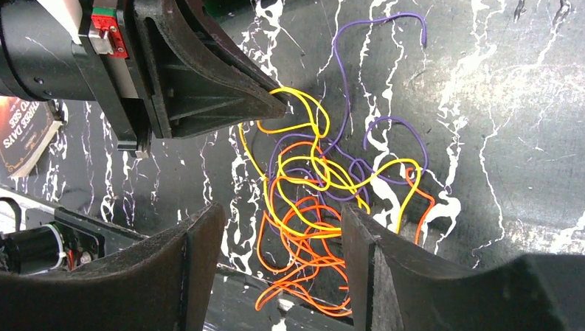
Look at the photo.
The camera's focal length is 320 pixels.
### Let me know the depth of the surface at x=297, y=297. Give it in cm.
28.7 centimeters

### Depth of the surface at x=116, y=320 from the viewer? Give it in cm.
6.0 centimeters

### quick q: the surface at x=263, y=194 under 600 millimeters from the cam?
Yes

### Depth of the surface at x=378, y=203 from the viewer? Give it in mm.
242 millimeters

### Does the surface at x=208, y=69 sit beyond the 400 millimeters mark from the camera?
No

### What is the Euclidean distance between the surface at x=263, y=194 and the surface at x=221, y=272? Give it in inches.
4.0 inches

